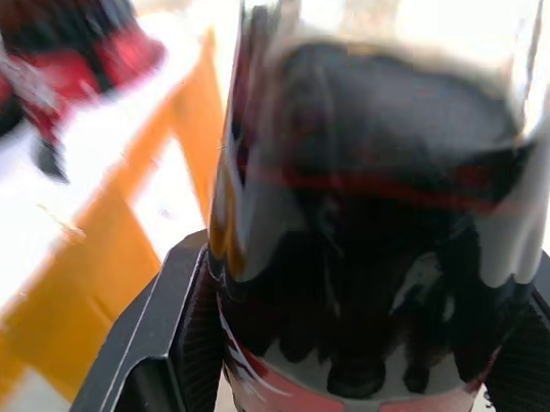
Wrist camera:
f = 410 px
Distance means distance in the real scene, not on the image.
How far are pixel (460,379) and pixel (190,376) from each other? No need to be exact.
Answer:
about 4 cm
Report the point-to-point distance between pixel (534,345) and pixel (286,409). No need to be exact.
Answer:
about 4 cm
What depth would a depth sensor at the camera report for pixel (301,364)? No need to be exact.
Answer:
about 6 cm
